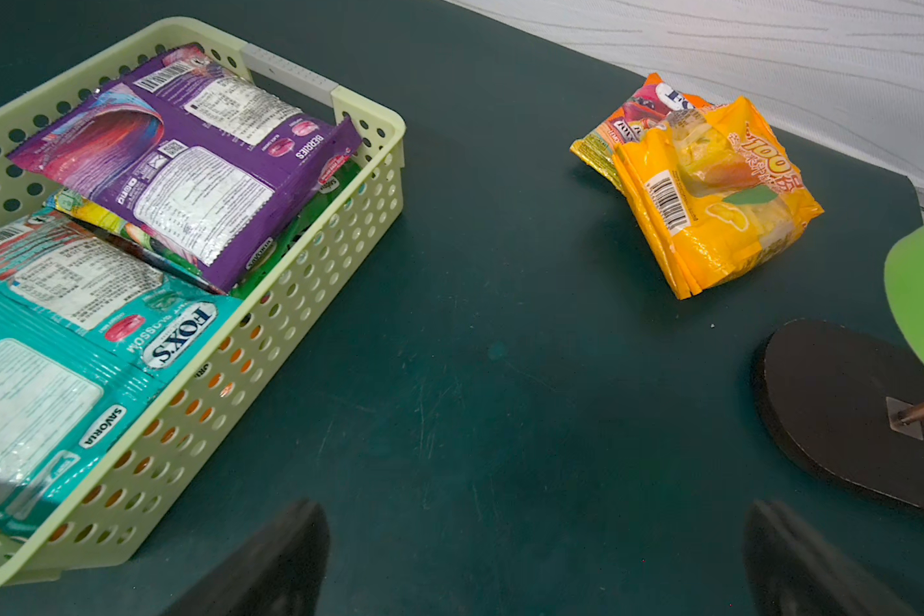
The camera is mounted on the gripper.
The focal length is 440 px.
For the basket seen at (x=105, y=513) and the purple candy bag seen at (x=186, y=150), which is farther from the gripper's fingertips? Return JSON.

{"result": "purple candy bag"}

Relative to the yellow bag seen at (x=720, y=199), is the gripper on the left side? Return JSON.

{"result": true}

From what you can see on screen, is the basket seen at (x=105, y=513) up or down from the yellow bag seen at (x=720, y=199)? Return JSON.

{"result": "down"}

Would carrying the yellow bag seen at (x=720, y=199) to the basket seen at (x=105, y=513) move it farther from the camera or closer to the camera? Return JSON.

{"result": "closer"}

